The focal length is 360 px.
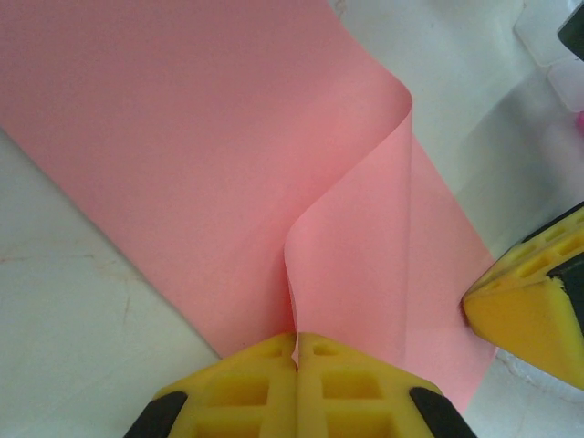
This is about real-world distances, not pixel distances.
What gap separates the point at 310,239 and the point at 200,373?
50 mm

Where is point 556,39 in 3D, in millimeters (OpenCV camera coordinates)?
(116, -78, 156)

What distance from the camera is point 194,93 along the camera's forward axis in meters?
0.098

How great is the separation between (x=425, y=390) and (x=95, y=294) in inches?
2.96

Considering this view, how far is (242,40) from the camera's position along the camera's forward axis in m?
0.105

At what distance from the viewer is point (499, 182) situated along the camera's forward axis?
0.490 feet

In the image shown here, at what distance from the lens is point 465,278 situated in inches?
5.41

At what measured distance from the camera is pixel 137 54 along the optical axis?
9.2 cm

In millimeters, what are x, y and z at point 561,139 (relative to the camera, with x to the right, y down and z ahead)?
(130, -38, 171)

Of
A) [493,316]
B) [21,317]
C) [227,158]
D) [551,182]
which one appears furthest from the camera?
[551,182]

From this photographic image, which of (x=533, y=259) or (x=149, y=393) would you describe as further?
(x=533, y=259)

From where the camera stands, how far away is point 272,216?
0.105 m

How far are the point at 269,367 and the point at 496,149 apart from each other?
0.437 ft

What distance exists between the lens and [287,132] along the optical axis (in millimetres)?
109

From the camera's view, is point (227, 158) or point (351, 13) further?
point (351, 13)

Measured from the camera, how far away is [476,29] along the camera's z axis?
0.150 metres

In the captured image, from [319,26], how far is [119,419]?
126 millimetres
